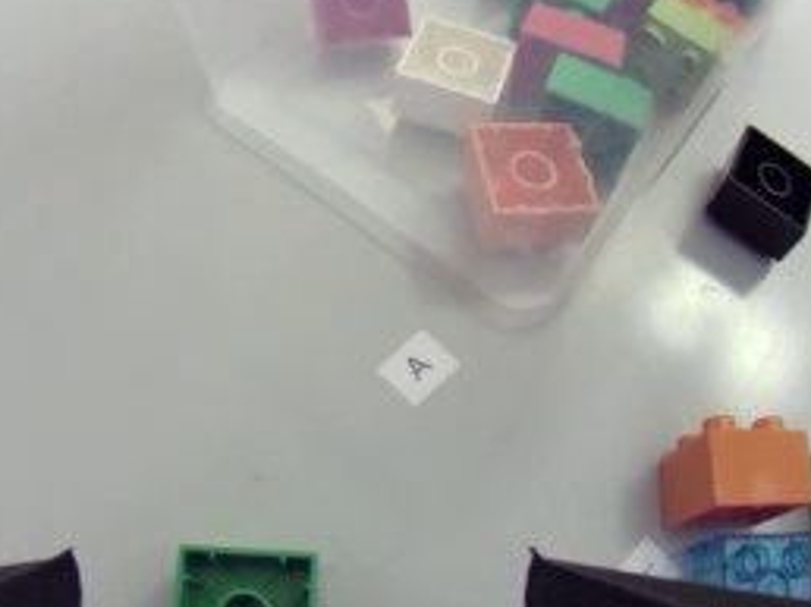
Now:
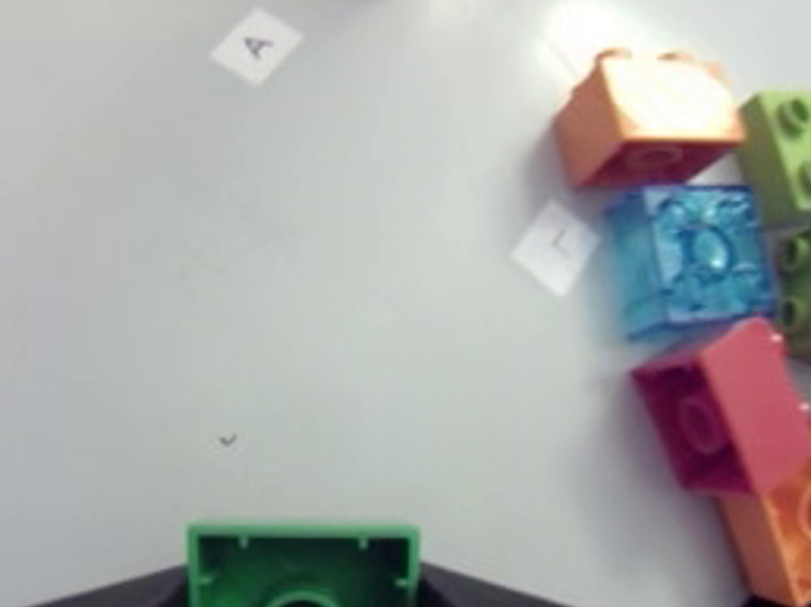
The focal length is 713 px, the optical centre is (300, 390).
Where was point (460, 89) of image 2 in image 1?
[585, 428]
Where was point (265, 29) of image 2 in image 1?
[428, 352]
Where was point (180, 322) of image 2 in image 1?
[323, 606]
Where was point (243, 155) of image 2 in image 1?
[396, 468]
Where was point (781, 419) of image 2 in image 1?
out of view
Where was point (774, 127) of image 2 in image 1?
out of view
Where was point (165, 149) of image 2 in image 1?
[328, 450]
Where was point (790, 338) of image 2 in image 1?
out of view
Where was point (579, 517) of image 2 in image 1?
out of view
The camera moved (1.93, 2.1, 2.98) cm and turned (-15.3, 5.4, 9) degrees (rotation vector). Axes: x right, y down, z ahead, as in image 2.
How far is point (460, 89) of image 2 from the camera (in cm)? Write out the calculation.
Match in image 1: (585, 428)
Lens distortion: too large to triangulate
Depth by eye ≈ 15.5 cm
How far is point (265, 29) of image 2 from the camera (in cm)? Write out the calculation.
Match in image 1: (428, 352)
Lens distortion: too large to triangulate
Depth by eye ≈ 15.7 cm
